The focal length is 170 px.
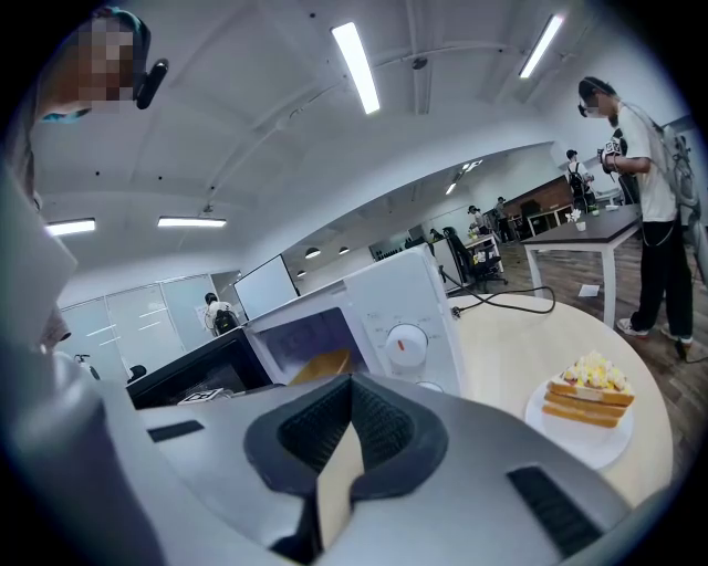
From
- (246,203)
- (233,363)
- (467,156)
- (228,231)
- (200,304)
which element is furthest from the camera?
(228,231)

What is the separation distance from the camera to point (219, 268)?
10.335 ft

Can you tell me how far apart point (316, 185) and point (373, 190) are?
1060 mm

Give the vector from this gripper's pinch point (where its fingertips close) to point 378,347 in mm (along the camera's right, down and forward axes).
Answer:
(32, 13, 64)

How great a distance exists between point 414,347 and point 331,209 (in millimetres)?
3070

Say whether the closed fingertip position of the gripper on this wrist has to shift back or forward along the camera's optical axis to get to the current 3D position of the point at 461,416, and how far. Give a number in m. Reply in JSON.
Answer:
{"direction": "back", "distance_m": 0.055}

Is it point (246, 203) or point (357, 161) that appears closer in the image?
point (357, 161)

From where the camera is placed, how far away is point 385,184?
251.2 cm

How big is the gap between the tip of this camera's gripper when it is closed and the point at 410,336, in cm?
6.8

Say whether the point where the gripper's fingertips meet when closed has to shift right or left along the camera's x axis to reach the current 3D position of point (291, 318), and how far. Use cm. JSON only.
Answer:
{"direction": "left", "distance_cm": 9.5}

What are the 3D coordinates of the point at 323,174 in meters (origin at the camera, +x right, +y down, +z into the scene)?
(-0.572, -2.027, 2.690)

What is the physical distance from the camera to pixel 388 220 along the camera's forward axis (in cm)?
401.4

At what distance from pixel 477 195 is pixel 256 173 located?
16.544 ft

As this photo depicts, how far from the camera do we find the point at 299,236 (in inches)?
121.61

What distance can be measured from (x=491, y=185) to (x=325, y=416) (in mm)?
5454

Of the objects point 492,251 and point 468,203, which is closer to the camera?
point 492,251

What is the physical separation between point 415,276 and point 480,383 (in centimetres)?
25.4

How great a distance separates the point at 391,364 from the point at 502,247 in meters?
5.257

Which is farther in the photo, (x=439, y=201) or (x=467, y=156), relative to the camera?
(x=439, y=201)

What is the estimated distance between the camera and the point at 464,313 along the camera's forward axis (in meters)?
0.483

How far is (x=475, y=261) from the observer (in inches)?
105.20

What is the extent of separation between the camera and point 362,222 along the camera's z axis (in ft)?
13.534

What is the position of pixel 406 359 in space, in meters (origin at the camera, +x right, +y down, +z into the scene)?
(0.048, 0.070, 0.145)

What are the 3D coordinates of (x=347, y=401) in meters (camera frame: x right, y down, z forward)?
(-0.005, 0.075, 0.095)

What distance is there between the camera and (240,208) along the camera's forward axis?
304.1 centimetres

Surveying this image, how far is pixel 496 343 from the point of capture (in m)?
0.288

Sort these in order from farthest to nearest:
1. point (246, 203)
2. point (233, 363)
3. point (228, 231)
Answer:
point (228, 231) → point (246, 203) → point (233, 363)
